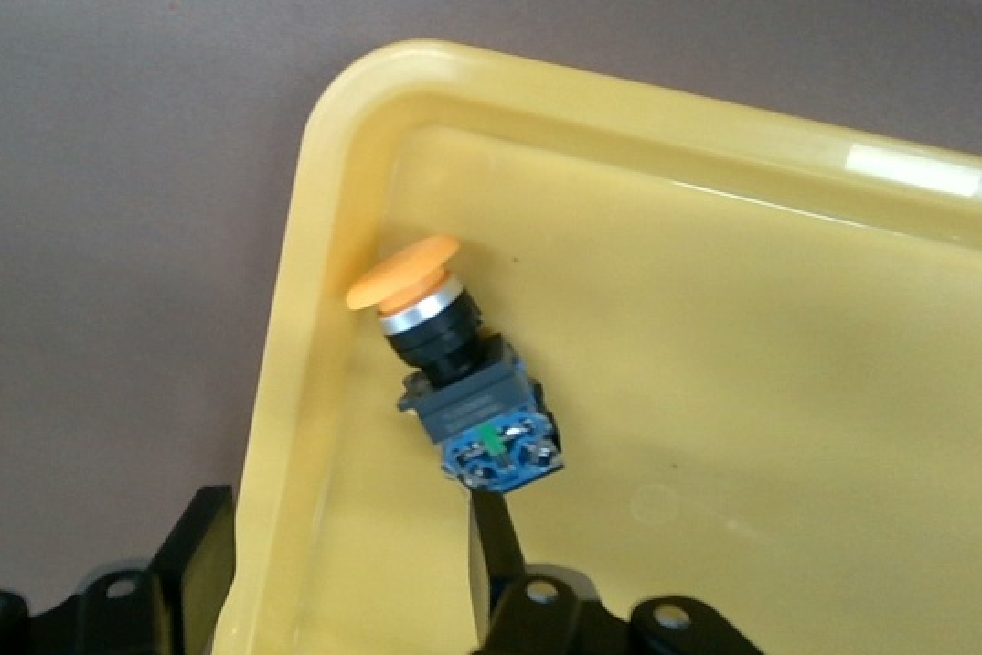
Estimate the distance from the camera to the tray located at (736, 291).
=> Approx. 22.2 cm.
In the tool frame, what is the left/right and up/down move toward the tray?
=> 11.7 cm to the right / 4.5 cm up.
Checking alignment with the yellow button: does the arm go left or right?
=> Right.
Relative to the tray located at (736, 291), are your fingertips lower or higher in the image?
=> Lower.
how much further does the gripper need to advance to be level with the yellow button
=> Approx. 4.2 cm.
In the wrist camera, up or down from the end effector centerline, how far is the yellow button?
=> 5.1 cm up.
